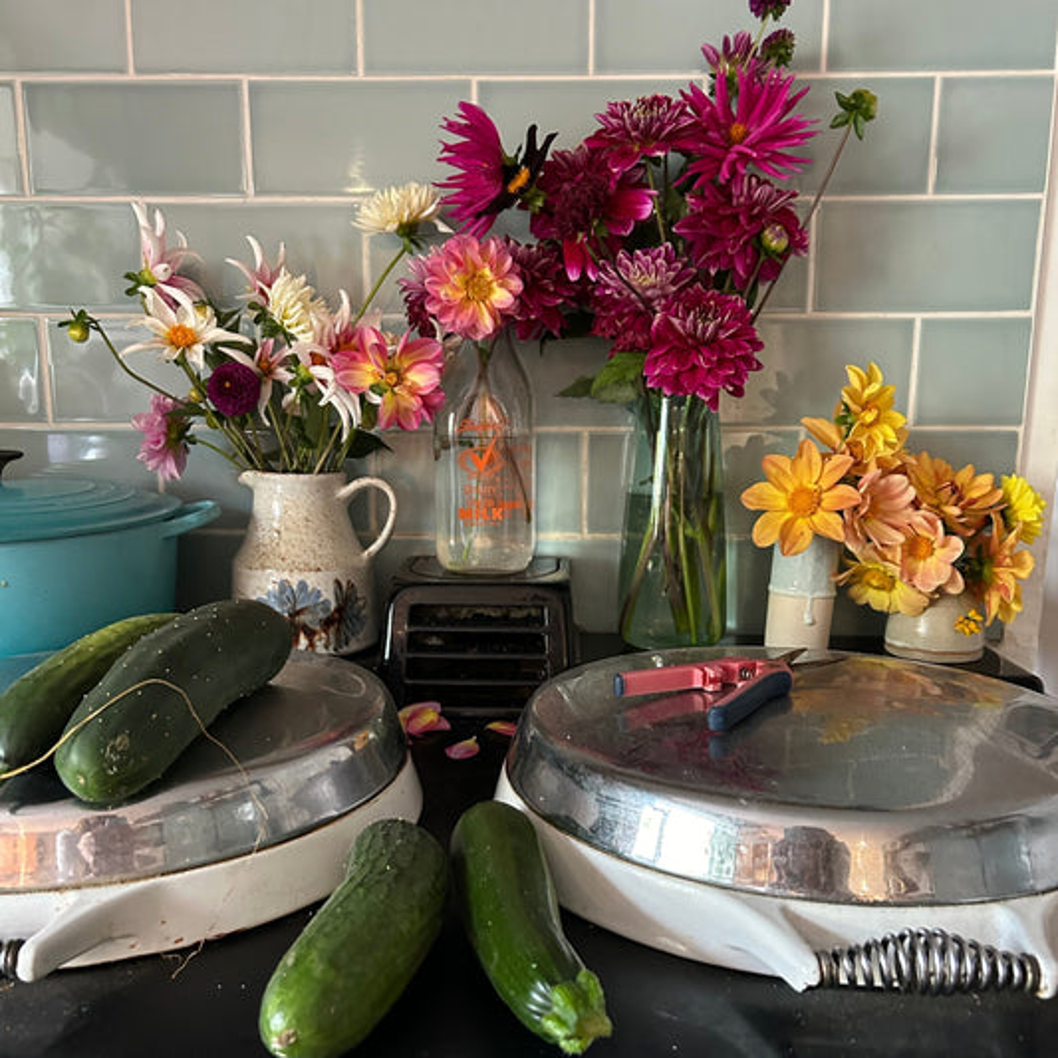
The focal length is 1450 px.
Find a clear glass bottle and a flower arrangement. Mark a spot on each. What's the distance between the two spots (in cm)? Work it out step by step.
Clear glass bottle: at (485, 461), depth ≈ 134.1 cm
Flower arrangement: at (274, 356), depth ≈ 133.2 cm
Difference in the image plane ≈ 21.5 cm
Depth difference = 134.1 - 133.2 = 0.9 cm
Straight-line distance = √(difference in the image plane² + depth difference²) = √(21.5² + 0.9²) = 21.5 cm
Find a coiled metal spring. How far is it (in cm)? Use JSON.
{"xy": [927, 965], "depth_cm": 87.2}
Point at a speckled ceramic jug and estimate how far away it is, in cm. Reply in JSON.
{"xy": [312, 558], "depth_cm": 130.1}
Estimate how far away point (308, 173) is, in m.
1.38
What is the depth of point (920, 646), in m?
1.31
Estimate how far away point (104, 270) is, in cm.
139.8
